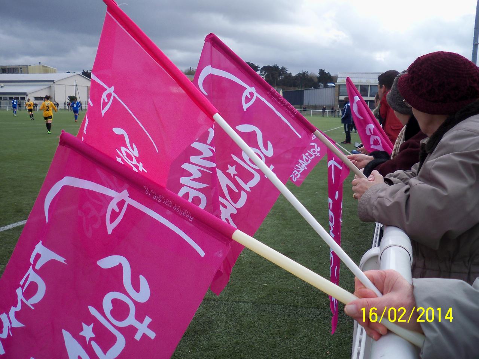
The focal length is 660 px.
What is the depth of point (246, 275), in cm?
497.4
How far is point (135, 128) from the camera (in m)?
2.708
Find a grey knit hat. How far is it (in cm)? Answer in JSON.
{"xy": [398, 98], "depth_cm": 367.2}
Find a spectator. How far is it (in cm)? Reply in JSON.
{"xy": [402, 143], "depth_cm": 380.9}
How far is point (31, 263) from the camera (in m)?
2.640
